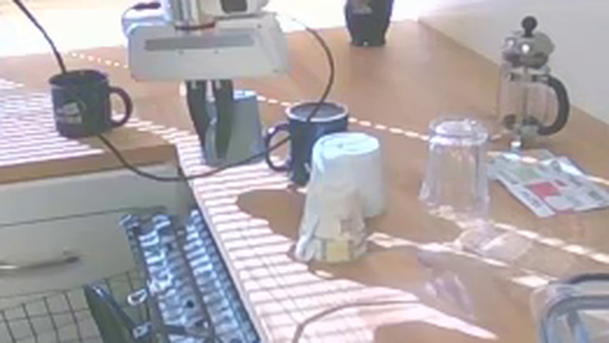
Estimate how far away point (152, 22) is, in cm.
109.0
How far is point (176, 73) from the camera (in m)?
1.104
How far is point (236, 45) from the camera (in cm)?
105.9
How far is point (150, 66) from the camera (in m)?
1.114
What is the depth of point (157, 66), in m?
1.110
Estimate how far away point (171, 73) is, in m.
1.107
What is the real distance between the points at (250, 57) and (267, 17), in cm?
5.0
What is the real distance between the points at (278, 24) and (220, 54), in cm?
7.7
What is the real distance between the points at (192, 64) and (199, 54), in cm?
1.6
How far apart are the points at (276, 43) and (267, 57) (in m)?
0.019
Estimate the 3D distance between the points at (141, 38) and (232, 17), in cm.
12.8
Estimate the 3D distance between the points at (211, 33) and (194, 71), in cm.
5.1
